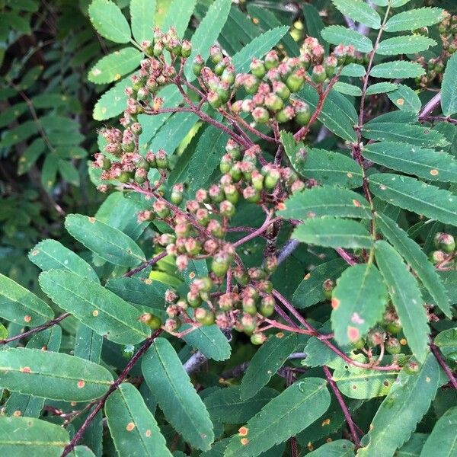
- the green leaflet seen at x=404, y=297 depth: 27.5 cm.
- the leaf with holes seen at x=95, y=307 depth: 33.0 cm.
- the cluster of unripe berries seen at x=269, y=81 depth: 32.0 cm.
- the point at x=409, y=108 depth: 37.2 cm.
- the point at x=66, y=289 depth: 32.9 cm.
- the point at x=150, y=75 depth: 35.2 cm.
